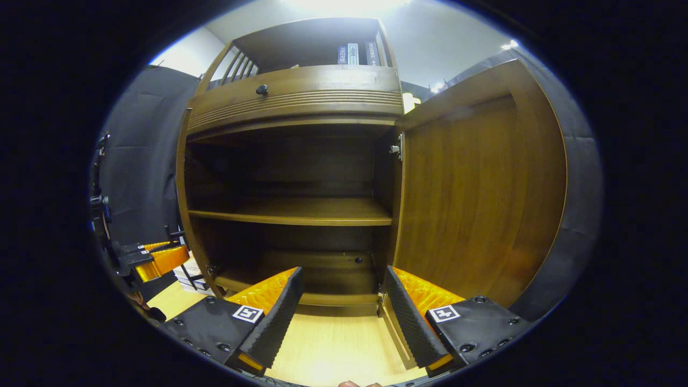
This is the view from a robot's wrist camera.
(1) Say whether the single shelf at (301, 209) is located less than 80 centimeters from the camera that shot this. Answer yes or no.
Solution: Yes.
(2) the dark knob at (262, 90) or point (432, 155) nearer to camera
Solution: Out of the dark knob at (262, 90) and point (432, 155), closest to the camera is point (432, 155).
(3) Compared with point (485, 184), is the brown wooden shoe cabinet at (293, 97) closer to the camera? Answer yes or no.
Solution: No.
(4) Please determine how far apart the single shelf at (301, 209) and the dark knob at (262, 90) are. Use cm. Roughly is fine.
Solution: The direct distance between the single shelf at (301, 209) and the dark knob at (262, 90) works out to 29 centimeters.
